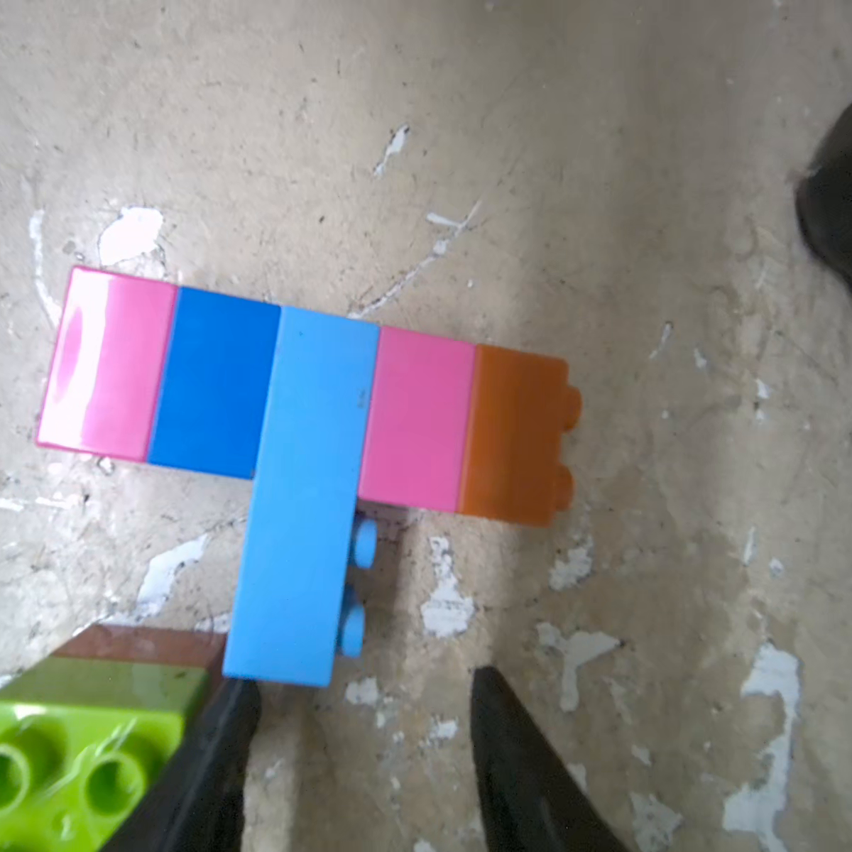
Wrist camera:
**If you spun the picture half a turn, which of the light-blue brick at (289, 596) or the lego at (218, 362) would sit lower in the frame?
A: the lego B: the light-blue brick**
A

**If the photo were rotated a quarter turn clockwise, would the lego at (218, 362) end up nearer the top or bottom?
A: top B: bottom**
A

